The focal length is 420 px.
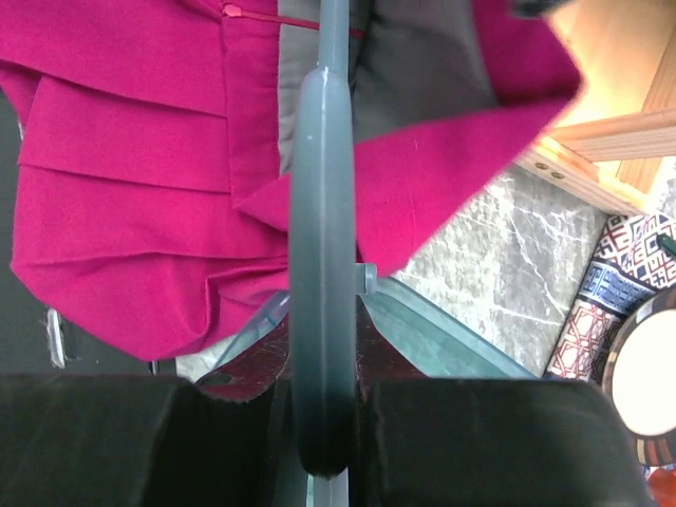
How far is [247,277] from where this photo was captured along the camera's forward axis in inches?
12.55

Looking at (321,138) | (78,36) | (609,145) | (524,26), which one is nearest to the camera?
(321,138)

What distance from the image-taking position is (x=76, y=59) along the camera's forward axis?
283 mm

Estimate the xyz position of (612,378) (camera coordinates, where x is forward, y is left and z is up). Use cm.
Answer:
(47.6, -30.8, -14.7)

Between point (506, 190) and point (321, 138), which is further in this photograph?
point (506, 190)

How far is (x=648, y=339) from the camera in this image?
0.490m

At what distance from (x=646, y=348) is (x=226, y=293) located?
1.610 ft

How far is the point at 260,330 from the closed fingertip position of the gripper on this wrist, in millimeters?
154

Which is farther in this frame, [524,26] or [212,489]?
[524,26]

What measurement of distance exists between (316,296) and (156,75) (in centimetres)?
29.6

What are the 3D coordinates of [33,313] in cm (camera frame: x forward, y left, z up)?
(31.9, 24.3, -4.8)

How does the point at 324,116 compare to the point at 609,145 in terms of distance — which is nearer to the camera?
the point at 324,116

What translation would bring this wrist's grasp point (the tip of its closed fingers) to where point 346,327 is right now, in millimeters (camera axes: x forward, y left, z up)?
(-84, -5, 6)

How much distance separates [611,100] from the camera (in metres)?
0.443

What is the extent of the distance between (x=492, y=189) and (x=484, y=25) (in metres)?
0.242

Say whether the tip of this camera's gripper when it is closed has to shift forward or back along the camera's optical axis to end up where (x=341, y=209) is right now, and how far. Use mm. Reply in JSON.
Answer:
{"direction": "back", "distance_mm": 83}

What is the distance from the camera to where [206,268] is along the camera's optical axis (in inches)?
12.70

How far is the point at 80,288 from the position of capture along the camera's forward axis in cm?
29.6

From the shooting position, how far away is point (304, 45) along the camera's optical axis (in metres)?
0.299

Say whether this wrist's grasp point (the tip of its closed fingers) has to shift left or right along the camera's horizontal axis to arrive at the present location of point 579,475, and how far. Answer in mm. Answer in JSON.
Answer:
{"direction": "right", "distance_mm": 22}

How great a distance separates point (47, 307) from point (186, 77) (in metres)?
0.208

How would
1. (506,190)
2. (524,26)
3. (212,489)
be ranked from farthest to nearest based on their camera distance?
1. (506,190)
2. (524,26)
3. (212,489)

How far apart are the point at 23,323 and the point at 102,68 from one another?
0.203 meters

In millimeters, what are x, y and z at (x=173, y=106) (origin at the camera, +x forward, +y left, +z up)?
(301, 126, 106)

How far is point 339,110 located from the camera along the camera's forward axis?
0.234 feet

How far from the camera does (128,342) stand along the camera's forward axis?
31.5cm
